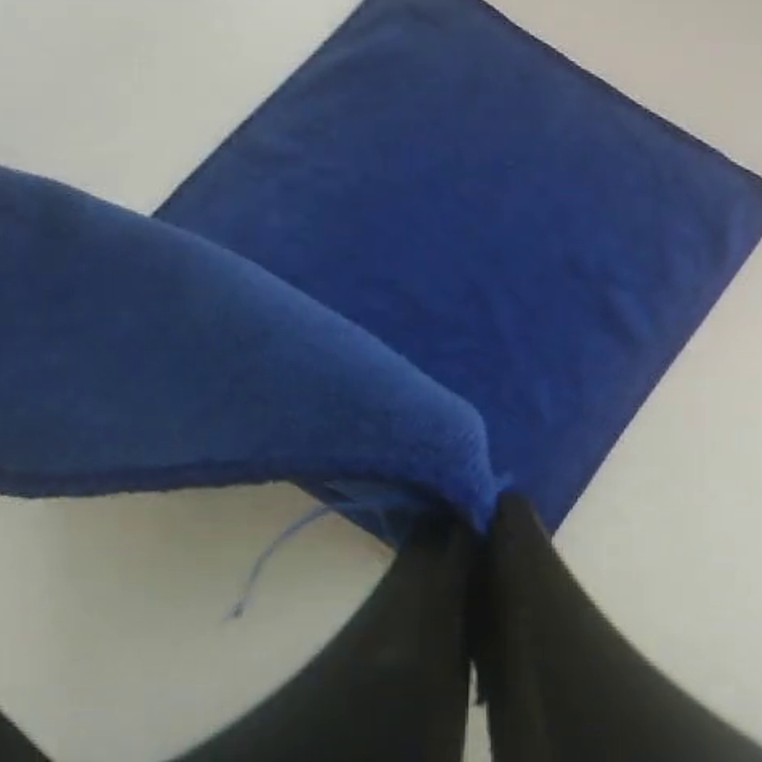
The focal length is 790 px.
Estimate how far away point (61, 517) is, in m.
0.42
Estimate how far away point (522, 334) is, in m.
0.45
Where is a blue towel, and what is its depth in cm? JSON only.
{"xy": [440, 180], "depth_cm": 47.4}
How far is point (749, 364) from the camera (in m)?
0.46
